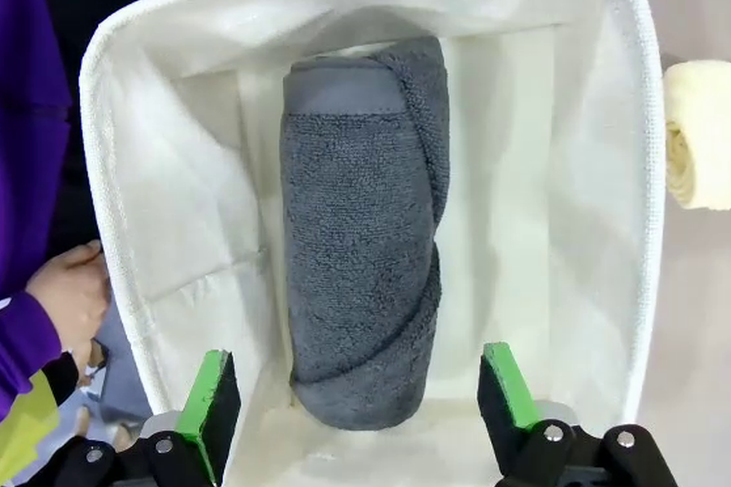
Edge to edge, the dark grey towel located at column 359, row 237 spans 7.8 cm.
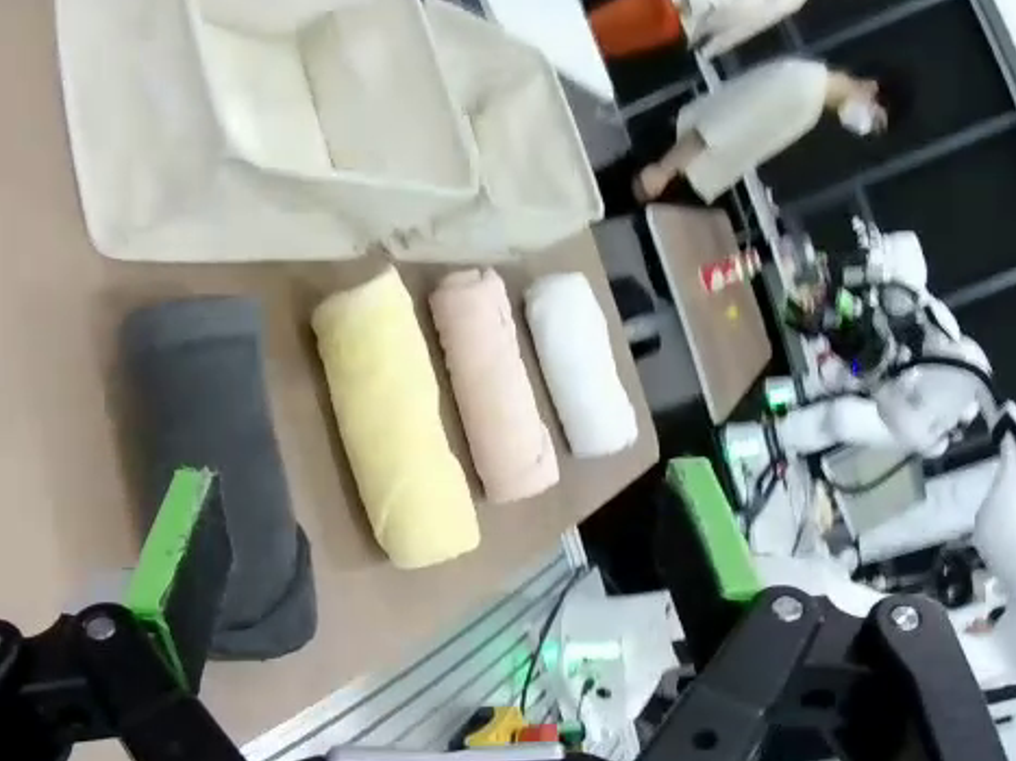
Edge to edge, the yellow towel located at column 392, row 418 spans 7.7 cm.
